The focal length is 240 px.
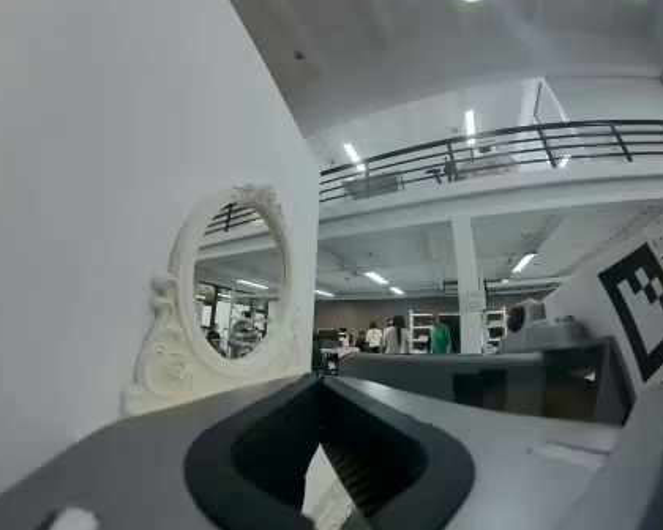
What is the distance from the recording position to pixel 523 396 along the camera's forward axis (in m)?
0.081

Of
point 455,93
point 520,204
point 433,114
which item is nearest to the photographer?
point 520,204

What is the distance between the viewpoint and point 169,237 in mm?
591

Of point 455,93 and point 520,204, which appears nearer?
point 520,204

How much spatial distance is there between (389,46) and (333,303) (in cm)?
620.8

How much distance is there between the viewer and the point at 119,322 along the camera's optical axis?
1.458ft

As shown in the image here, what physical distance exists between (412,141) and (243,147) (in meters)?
4.721

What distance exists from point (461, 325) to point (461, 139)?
272.7cm

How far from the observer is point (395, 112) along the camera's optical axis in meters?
4.166

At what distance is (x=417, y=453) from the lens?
5.5 centimetres

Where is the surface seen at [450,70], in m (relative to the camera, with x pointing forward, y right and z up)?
(3.220, 2.106, 3.360)

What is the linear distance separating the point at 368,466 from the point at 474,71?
5213 millimetres

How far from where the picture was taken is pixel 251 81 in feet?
3.059

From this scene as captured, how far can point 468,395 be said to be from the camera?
0.289 feet

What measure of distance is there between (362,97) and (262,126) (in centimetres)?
401.7

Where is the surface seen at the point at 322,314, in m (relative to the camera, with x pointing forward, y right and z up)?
(6.952, -0.251, -1.476)

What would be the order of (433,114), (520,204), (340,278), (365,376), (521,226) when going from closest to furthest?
(365,376)
(520,204)
(521,226)
(433,114)
(340,278)

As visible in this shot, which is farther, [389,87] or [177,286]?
[389,87]

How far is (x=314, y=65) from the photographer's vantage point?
11.729 ft

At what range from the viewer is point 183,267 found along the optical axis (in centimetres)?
57.9

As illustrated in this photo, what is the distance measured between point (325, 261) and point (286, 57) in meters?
4.084

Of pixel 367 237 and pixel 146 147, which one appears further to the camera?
pixel 367 237

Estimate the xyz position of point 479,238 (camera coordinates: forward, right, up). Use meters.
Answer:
(3.508, 2.373, 0.415)
